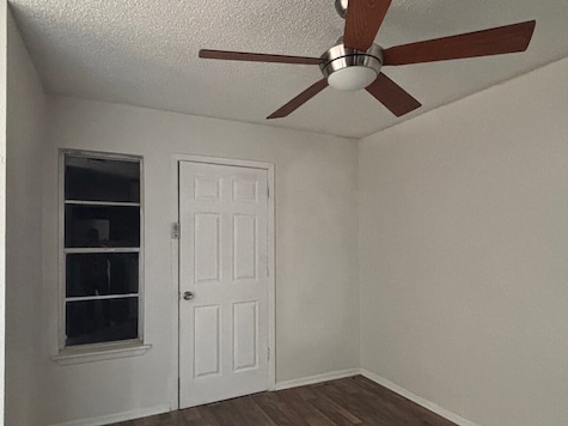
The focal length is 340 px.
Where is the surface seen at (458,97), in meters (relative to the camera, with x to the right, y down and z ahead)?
(1.34, -0.88, 2.71)

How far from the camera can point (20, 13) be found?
165 cm

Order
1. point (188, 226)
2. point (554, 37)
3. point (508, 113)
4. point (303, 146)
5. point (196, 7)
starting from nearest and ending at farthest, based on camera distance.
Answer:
1. point (196, 7)
2. point (554, 37)
3. point (508, 113)
4. point (188, 226)
5. point (303, 146)

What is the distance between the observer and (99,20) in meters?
1.73

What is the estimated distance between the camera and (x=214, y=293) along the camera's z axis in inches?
117

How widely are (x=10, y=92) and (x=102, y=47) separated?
0.59 meters

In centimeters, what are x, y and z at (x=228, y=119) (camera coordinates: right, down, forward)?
(-51, -84, 311)

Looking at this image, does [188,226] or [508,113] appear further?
[188,226]

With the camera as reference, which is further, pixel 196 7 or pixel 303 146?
pixel 303 146

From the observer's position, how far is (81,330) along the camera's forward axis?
8.34 ft

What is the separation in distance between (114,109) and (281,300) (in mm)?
2212

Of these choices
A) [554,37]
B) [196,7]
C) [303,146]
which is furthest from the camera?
[303,146]

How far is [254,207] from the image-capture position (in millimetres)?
3184

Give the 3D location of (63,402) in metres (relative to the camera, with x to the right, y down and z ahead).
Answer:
(-1.65, 1.42, 2.36)

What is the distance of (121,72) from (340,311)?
2869 millimetres

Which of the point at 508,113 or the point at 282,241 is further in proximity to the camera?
the point at 282,241

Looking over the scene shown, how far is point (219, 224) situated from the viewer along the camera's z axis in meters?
3.03

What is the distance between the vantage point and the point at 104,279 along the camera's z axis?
2648 millimetres

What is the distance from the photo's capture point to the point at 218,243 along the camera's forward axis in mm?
3015

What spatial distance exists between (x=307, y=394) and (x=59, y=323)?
7.16 feet

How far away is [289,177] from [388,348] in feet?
6.34

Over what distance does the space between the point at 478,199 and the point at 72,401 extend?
340cm

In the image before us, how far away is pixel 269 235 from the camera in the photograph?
3.24 metres
